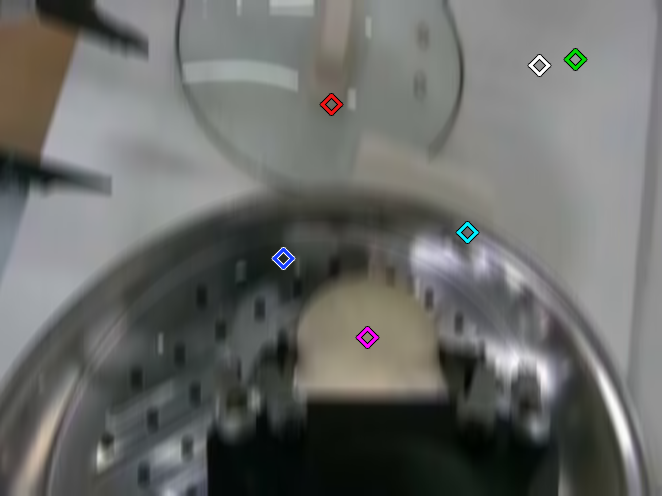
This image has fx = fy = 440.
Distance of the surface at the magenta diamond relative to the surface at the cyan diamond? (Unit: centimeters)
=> 6.9 centimeters
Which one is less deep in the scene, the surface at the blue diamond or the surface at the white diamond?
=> the surface at the blue diamond
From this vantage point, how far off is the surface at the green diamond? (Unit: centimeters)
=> 48.0 centimeters
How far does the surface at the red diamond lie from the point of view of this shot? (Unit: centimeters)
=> 42.5 centimeters
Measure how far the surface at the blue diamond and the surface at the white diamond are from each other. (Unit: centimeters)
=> 39.1 centimeters
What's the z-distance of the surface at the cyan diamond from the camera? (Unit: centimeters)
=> 20.7 centimeters
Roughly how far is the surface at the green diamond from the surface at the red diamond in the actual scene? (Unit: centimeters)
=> 28.7 centimeters
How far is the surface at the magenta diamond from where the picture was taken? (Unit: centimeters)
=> 21.4 centimeters
